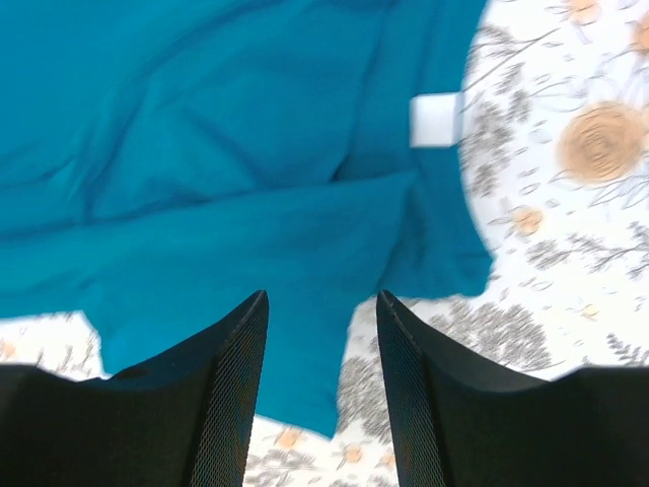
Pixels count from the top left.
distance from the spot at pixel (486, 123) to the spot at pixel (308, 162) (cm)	9.8
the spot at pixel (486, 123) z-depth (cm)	21.2
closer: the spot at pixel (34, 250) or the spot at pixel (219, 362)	spot at pixel (219, 362)
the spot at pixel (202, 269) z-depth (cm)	25.4
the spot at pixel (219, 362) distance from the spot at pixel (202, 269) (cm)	18.0
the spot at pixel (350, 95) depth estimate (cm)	21.4
